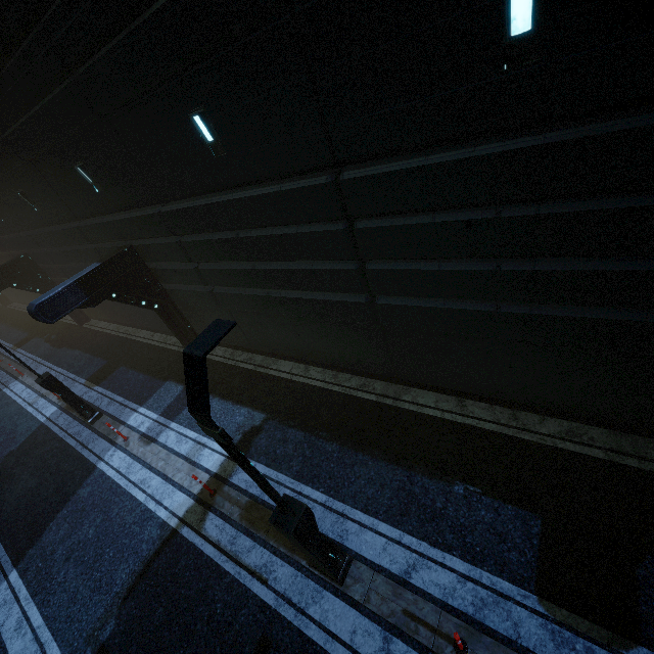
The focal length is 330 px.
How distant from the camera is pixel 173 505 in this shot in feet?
28.7

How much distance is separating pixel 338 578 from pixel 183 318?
10.7 m

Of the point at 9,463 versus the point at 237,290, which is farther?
the point at 9,463

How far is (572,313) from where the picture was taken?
5.50 m

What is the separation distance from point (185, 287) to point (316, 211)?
722 centimetres

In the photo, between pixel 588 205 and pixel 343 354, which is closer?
pixel 588 205

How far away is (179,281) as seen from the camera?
11617mm

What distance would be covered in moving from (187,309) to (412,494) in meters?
10.8

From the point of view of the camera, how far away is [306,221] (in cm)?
700

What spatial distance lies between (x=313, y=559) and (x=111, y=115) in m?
10.7

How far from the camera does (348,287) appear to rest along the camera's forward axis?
7645mm

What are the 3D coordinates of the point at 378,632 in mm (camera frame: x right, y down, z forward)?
(882, 5214, 5590)

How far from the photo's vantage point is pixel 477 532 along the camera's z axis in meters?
6.18

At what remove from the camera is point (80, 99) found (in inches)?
307

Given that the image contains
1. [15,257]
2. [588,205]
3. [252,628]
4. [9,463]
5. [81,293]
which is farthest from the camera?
[15,257]

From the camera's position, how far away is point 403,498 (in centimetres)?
706

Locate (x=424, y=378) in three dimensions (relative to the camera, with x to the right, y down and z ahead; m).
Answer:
(2.65, 1.40, 8.89)

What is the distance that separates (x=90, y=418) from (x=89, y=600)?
667 centimetres

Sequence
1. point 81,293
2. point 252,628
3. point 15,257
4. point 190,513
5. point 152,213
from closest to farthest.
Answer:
point 252,628 → point 190,513 → point 152,213 → point 81,293 → point 15,257

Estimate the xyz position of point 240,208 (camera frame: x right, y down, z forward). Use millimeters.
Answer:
(-2019, -2759, 7645)

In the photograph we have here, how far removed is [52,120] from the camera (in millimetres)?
8875

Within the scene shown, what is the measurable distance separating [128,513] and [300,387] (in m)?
5.82

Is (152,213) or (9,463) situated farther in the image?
(9,463)
